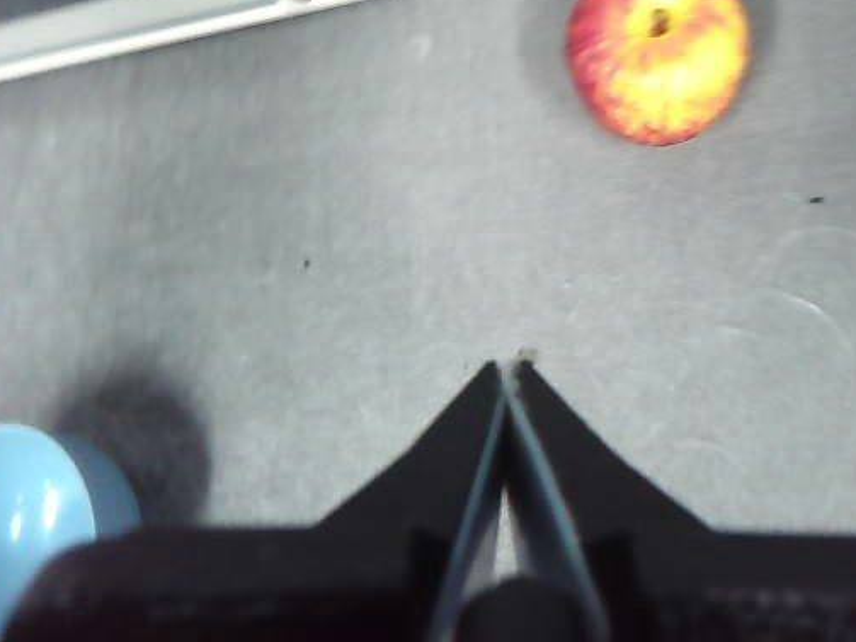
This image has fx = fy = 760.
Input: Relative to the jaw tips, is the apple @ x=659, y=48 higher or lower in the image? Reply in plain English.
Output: The apple @ x=659, y=48 is higher in the image.
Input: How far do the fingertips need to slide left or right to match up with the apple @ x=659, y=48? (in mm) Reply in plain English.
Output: For the fingers to line up with the apple @ x=659, y=48, the hand should shift 58 millimetres right.
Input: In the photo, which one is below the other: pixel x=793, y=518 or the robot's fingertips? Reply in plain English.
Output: In the photo, pixel x=793, y=518 is below the robot's fingertips.
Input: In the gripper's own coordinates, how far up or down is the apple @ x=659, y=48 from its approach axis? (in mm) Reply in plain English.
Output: The up/down move of the end effector in its own frame that lines it up with the apple @ x=659, y=48 is 31 millimetres up.
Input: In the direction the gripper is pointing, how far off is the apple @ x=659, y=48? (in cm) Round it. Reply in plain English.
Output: The gripper's remaining advance to be level with the apple @ x=659, y=48 is 19 centimetres.
